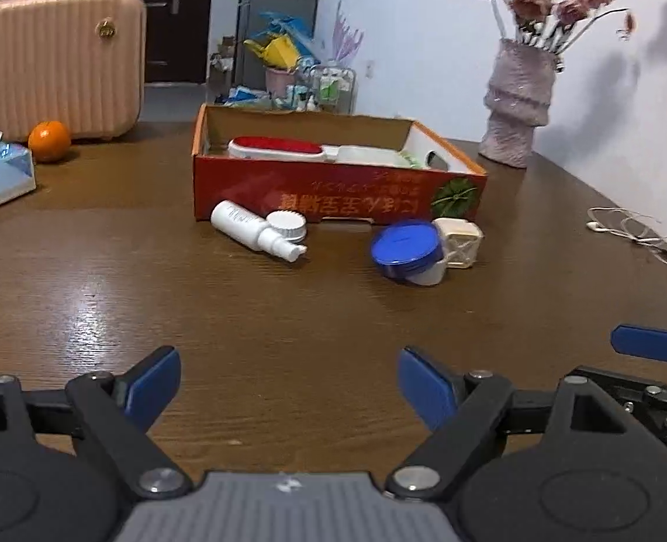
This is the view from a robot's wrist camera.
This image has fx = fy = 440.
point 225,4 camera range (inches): 157.4
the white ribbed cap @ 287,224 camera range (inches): 16.5
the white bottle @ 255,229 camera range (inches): 15.2
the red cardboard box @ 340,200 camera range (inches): 17.7
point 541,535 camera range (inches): 1.8
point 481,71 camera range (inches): 46.8
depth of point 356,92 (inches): 84.6
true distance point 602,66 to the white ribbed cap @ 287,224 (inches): 31.3
